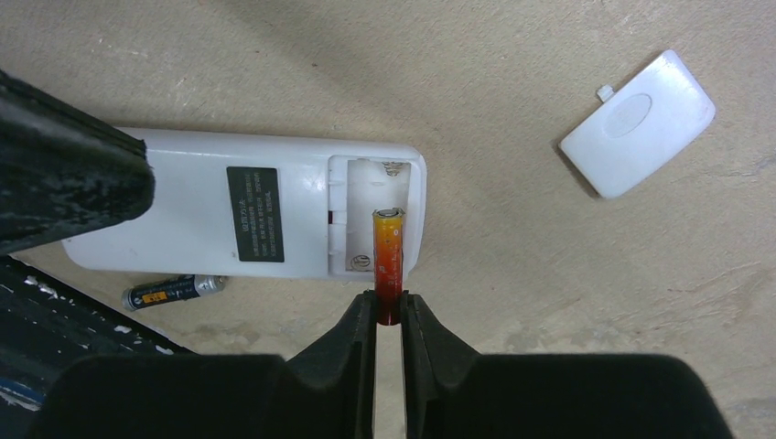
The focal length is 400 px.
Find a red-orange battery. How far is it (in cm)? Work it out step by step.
Position in the image: (389, 219)
Endpoints: (388, 209), (388, 325)
Span in the image = 325 - 209 = 116 px
Actual span: about 4.1 cm
Depth = focal length * actual span / span in the image = 400 * 4.1 / 116 = 14.1 cm
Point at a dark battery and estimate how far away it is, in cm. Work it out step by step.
Position in the image: (187, 287)
Endpoints: (121, 300), (225, 279)
Span in the image = sqrt((225 - 121)^2 + (300 - 279)^2) = 106 px
Actual span: about 4.4 cm
Depth = focal length * actual span / span in the image = 400 * 4.4 / 106 = 16.6 cm
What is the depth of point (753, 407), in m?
0.219
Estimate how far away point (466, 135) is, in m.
0.150
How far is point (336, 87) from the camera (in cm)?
14.1
